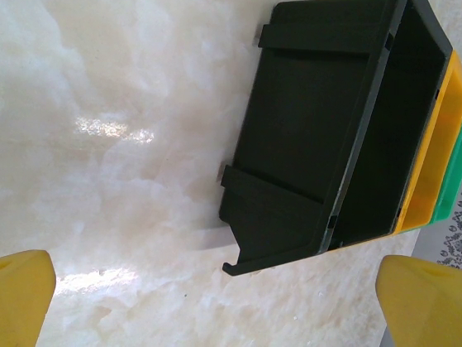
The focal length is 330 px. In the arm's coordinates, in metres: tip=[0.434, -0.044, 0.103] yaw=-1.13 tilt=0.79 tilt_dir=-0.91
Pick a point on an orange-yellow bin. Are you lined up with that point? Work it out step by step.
Orange-yellow bin: at (445, 123)
Going straight down, the gripper lands at: (87, 184)
Error right in the picture ≈ 0.325 m
Error up in the picture ≈ -0.007 m, ignoring height (the point only appears above the landing spot because of the viewpoint)
Picture right, in the arm's axes = (cos(yaw), sin(yaw)) = (cos(-1.13), sin(-1.13)) = (0.427, -0.904)
Picture up, in the arm's axes = (-sin(yaw), cos(yaw)) = (0.904, 0.427)
Move = error right × picture right + error up × picture up = 0.325 × (0.427, -0.904) + (-0.007) × (0.904, 0.427) = (0.132, -0.297) m
New position = tip + move = (0.434, -0.044) + (0.132, -0.297) = (0.566, -0.341) m
Length of the move = √(0.132² + (-0.297)²) = 0.325 m
Lined up (within 0.02 m)? 0.325 ≥ 0.02, so no
